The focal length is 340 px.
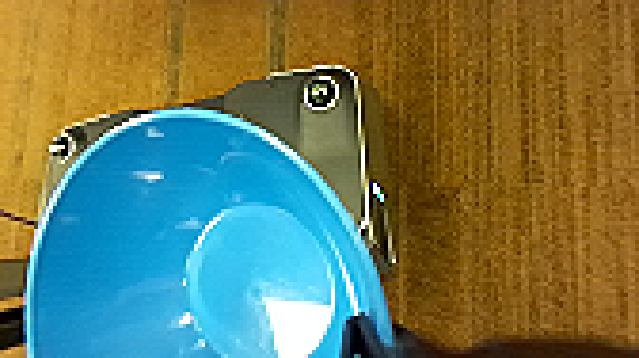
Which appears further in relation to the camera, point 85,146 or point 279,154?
point 85,146

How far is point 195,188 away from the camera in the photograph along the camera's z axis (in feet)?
0.605

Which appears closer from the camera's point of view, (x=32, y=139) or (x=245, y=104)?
(x=245, y=104)

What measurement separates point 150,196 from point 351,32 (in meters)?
0.735

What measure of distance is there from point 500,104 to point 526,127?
0.068 meters

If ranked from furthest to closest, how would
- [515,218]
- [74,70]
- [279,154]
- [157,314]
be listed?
[74,70] > [515,218] > [157,314] > [279,154]

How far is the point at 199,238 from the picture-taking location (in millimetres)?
198

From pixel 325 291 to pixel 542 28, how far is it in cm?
76.5

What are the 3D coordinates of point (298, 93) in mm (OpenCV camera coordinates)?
(-30, -127, 512)

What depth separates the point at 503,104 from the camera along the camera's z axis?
2.269ft

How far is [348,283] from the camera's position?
15.9 centimetres

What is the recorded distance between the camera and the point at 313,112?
19.59 inches

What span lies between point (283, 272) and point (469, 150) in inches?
24.57

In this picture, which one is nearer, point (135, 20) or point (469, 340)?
point (469, 340)

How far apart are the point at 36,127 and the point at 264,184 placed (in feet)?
4.331

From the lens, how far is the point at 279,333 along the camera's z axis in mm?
177

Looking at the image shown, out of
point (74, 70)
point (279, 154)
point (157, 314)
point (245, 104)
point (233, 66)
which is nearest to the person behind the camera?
point (279, 154)

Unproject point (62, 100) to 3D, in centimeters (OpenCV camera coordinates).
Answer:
(-81.9, -25.0, 109.8)

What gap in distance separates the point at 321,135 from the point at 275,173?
1.081 feet

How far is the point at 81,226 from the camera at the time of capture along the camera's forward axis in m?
0.172

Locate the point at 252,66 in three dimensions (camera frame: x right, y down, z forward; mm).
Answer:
(-170, -290, 888)

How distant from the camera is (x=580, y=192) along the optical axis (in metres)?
0.640

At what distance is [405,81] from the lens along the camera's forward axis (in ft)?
2.473
